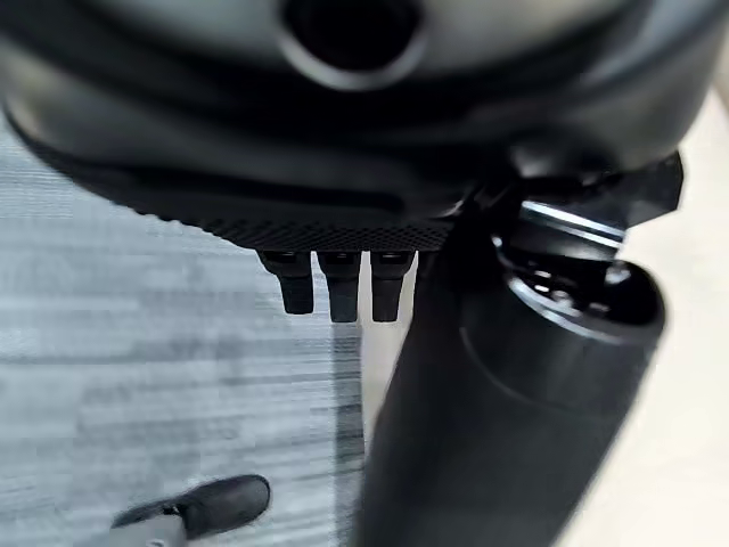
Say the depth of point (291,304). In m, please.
The distance from the camera to point (291,304) is 0.162 m.
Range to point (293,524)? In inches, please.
The camera is separated from point (293,524) by 21.4 in.
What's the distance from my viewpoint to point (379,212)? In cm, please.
In this image, the depth of point (379,212) is roughly 6.7 cm.
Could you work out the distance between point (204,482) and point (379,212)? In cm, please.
The vector from point (204,482) to point (379,212) has a length of 61.7 cm.
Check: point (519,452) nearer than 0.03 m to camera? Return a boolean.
False
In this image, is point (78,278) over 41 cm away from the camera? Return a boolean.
True
